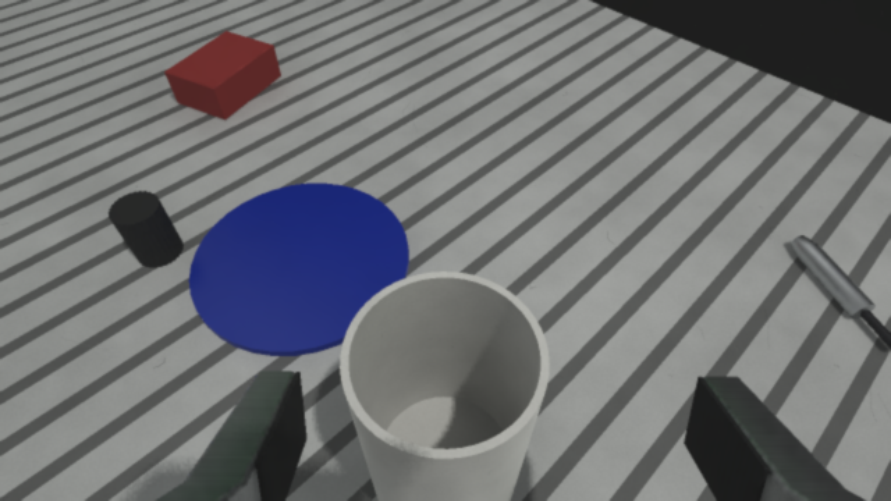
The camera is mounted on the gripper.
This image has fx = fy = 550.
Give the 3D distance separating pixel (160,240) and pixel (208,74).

0.12 m

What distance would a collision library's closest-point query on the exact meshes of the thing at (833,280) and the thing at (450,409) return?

0.16 m

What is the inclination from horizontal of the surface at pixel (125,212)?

0 deg

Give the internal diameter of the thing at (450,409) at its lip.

0.05 m

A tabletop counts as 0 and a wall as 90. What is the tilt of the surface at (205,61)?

0 deg

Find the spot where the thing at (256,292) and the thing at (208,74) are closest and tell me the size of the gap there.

0.07 m

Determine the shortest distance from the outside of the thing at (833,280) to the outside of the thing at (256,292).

0.18 m

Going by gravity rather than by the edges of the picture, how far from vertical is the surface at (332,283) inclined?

90 deg

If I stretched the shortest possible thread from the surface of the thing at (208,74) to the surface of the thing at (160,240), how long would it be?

0.09 m

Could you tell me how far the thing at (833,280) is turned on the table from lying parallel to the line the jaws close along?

74 deg

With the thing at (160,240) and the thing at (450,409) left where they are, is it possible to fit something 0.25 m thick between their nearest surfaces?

no

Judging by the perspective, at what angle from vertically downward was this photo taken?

40 deg

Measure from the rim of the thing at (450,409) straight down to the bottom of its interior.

0.07 m

